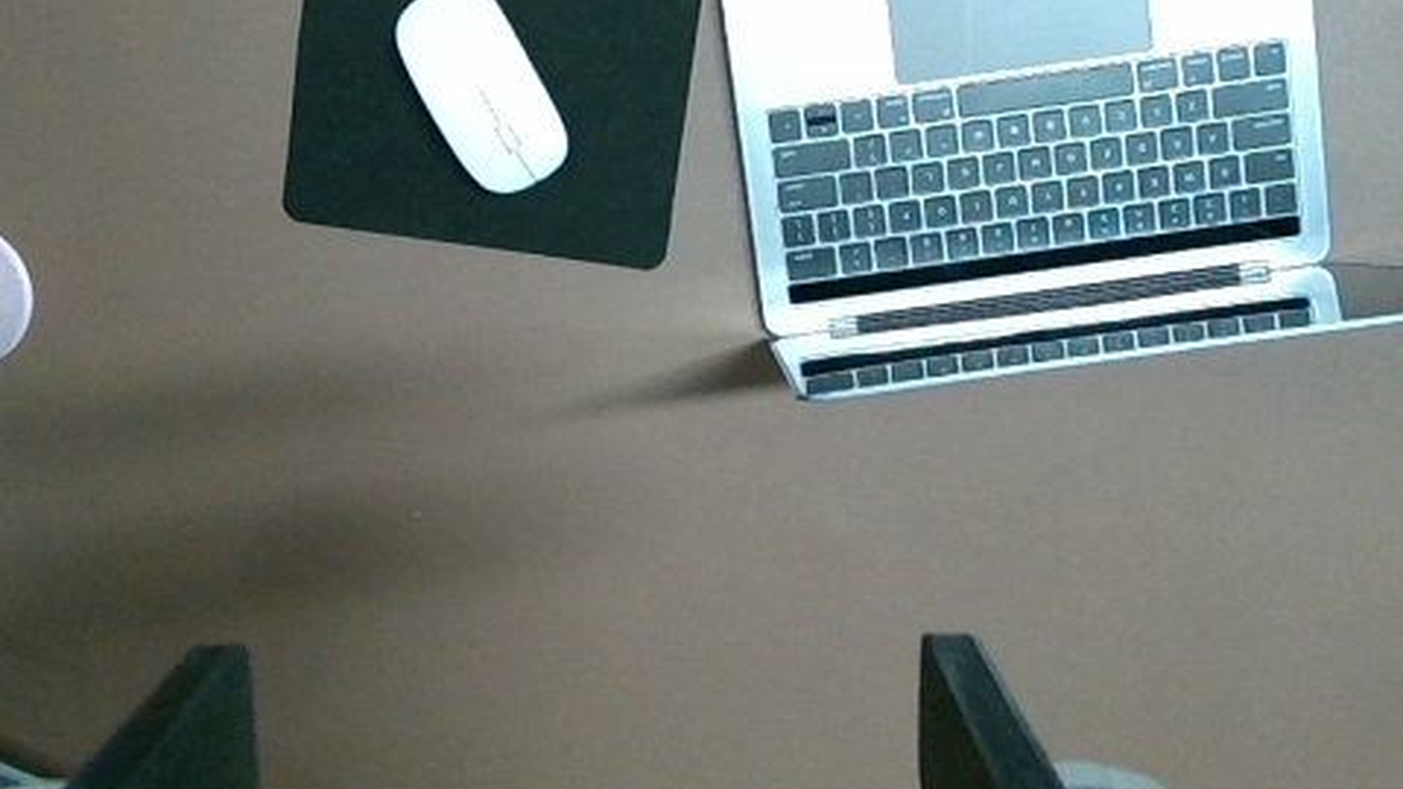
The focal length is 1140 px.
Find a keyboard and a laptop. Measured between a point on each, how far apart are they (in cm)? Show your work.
Keyboard: pixel (1144, 153), depth: about 59.0 cm
Laptop: pixel (1036, 124), depth: about 58.9 cm
Difference in the image plane: about 5.9 cm
Depth difference = 59.0 - 58.9 = 0.1 cm
Distance = sqrt(difference in the image plane^2 + depth difference^2) = sqrt(5.9^2 + 0.1^2) = 5.9 cm
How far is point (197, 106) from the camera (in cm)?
59.9
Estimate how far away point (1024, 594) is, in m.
0.62
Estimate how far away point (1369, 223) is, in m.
0.60
